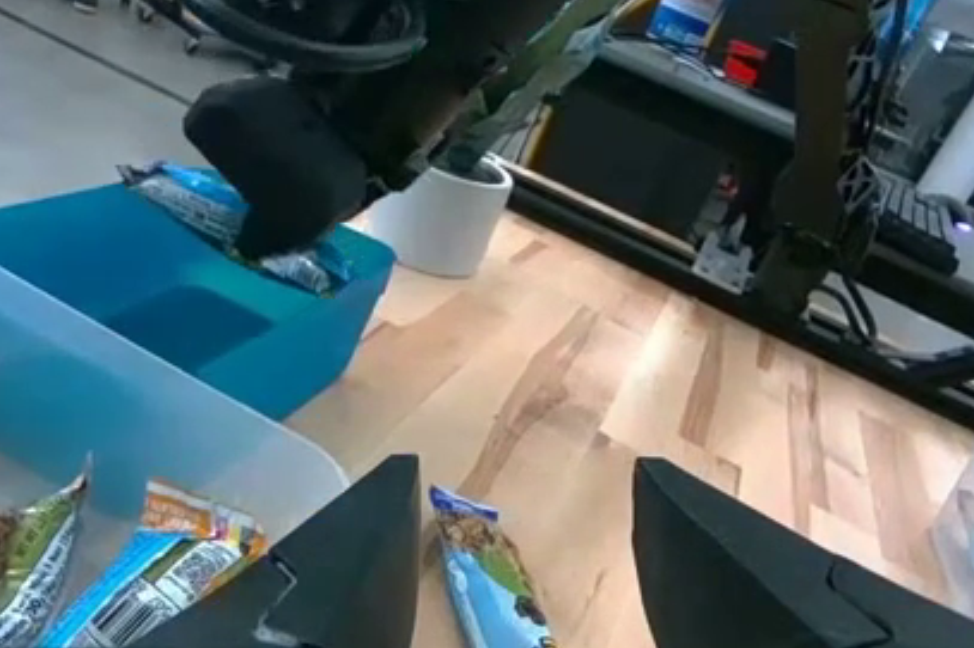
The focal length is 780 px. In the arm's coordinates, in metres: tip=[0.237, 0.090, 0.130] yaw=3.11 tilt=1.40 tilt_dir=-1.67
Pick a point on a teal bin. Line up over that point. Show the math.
Teal bin: at (144, 297)
Going straight down, the gripper lands: below the picture
Gap right in the picture ≈ -0.133 m
Gap up in the picture ≈ 0.288 m
Picture right, in the arm's axes = (cos(yaw), sin(yaw)) = (cos(3.11), sin(3.11)) = (-1.000, 0.032)
Picture up, in the arm's axes = (-sin(yaw), cos(yaw)) = (-0.032, -1.000)
Move = gap right × picture right + gap up × picture up = -0.133 × (-1.000, 0.032) + 0.288 × (-0.032, -1.000) = (0.124, -0.292) m
Target = tip + move = (0.237, 0.090) + (0.124, -0.292) = (0.361, -0.202) m
Distance to move = √(0.124² + (-0.292)²) = 0.317 m
Lined up before moving (within 0.02 m)? 0.317 ≥ 0.02, so no
